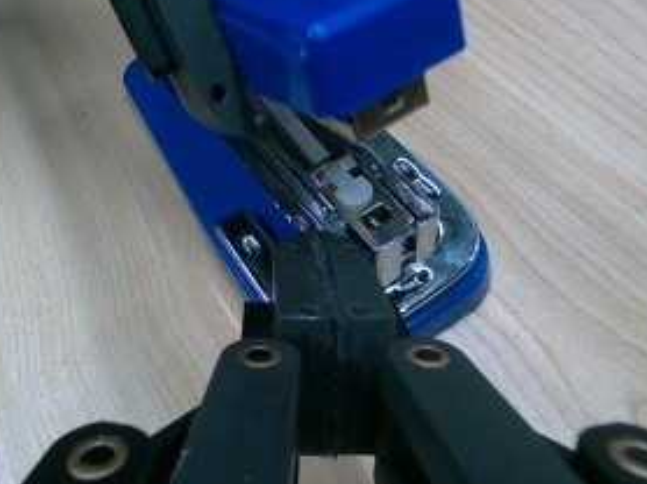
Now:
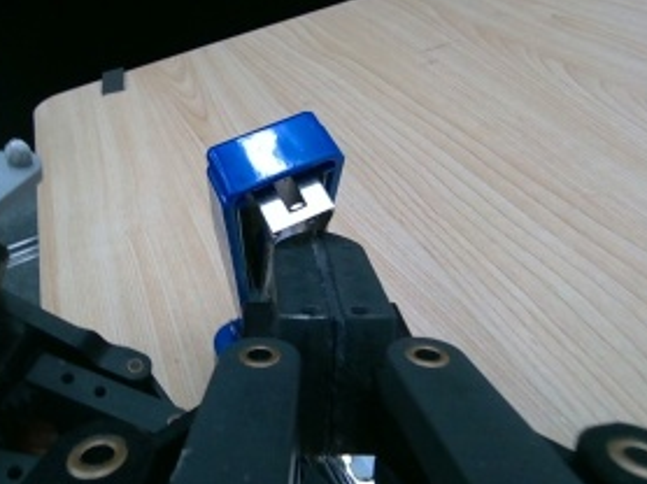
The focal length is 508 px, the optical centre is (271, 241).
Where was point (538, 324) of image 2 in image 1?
[494, 21]
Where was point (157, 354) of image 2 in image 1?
[57, 106]
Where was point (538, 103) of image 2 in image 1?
out of view
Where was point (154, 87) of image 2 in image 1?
out of view
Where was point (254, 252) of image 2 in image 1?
moved
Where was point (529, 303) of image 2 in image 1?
[484, 3]
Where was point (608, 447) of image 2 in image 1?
on the gripper
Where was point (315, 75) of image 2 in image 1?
out of view
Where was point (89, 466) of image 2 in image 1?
on the gripper
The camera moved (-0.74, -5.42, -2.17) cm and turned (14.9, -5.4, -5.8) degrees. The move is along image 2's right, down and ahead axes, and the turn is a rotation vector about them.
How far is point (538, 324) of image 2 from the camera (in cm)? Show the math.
In image 1: (494, 21)
Lens distortion: small
With the camera's turn undone = (494, 21) rotated by (-14.9, 5.4, 5.8) degrees = (550, 183)
Shift in y = 183 − 324 = -141 px
Pixels from centre = 183 − 241 = -58 px
Depth = (focal length × move down − pixels from centre × move ahead) / shift = (508 × (-5.42) − (-58) × (-2.17)) / (-141) = (-2753.36 − 125.86) / (-141) = -2879.22 / (-141) = 20.4 cm
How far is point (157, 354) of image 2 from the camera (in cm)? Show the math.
In image 1: (57, 106)
Lens distortion: small
With the camera's turn undone = (57, 106) rotated by (-14.9, 5.4, 5.8) degrees = (125, 226)
Shift in y = 226 − 354 = -128 px
Pixels from centre = 226 − 241 = -15 px
Depth = (focal length × move down − pixels from centre × move ahead) / shift = (508 × (-5.42) − (-15) × (-2.17)) / (-128) = (-2753.36 − 32.55) / (-128) = -2785.91 / (-128) = 21.8 cm
